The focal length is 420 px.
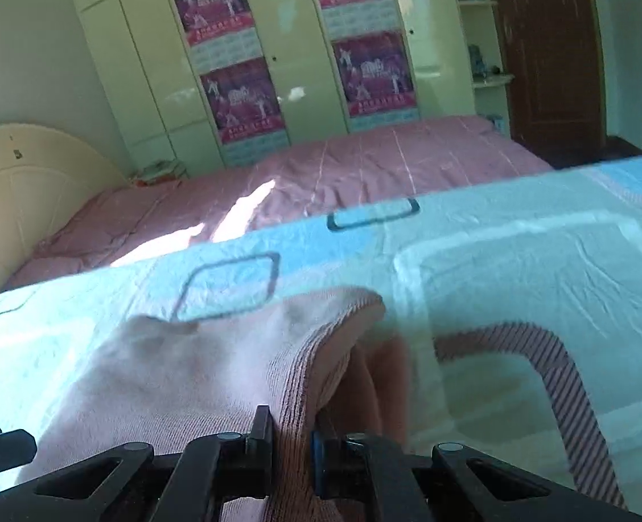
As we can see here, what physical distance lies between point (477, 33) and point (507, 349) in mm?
2745

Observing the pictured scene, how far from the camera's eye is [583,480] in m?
0.165

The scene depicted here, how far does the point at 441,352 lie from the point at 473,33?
2725 millimetres

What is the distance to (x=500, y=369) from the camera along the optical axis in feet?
0.808

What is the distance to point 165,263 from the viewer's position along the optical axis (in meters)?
0.508

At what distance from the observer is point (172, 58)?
217.1 centimetres

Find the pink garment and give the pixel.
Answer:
(201, 371)

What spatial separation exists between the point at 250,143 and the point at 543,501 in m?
2.518

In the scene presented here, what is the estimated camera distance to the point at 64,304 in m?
0.492

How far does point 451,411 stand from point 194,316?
0.256m

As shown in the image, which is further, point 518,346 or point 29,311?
point 29,311

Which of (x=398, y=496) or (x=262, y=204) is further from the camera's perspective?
(x=262, y=204)

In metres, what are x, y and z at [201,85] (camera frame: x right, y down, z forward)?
(-0.670, -1.033, 2.257)

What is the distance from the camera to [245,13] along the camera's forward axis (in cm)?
203.9

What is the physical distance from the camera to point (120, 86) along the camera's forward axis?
225.0cm

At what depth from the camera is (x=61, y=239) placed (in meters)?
1.581

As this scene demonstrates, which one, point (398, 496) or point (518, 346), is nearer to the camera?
point (398, 496)

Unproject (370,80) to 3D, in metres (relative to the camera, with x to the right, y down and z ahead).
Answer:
(0.286, -1.010, 2.220)
